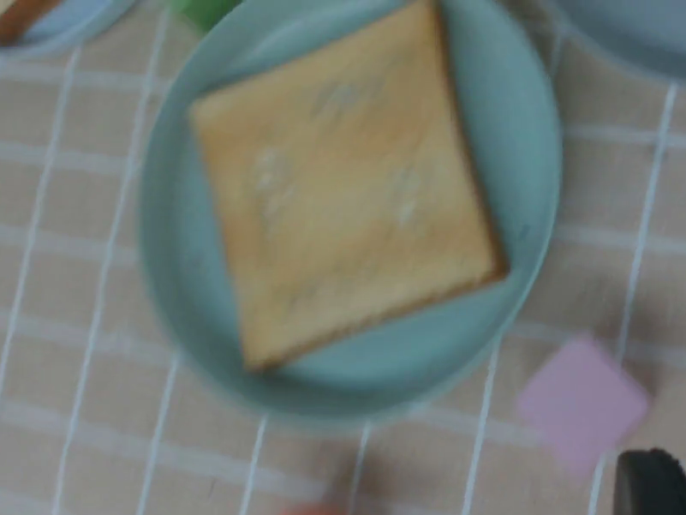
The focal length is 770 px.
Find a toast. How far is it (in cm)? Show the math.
Position in the image: (358, 228)
Edges: (307, 55), (378, 323)
Size in pixels = √((378 − 307)² + (323 − 55)²) = 277 px
Physical size ≈ 12.0 cm
Depth = focal length × physical size ÷ size in pixels = 770 × 12.0 ÷ 277 = 33.4 cm
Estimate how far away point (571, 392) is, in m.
0.271
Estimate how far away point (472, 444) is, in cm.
31.4
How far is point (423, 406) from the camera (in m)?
0.322
